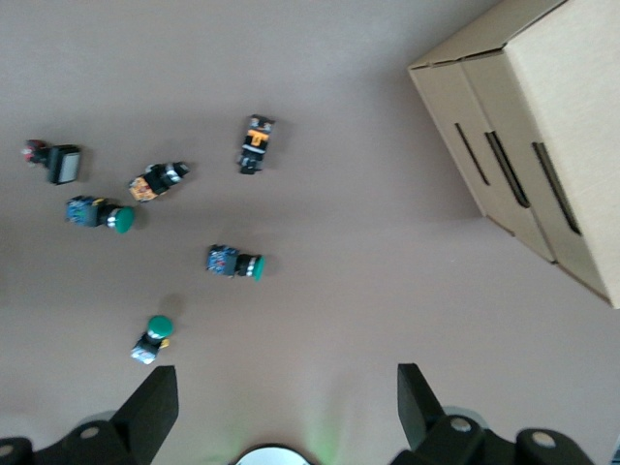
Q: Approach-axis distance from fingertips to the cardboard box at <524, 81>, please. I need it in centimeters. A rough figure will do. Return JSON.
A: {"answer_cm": 10}
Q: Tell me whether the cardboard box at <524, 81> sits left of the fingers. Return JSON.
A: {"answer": false}
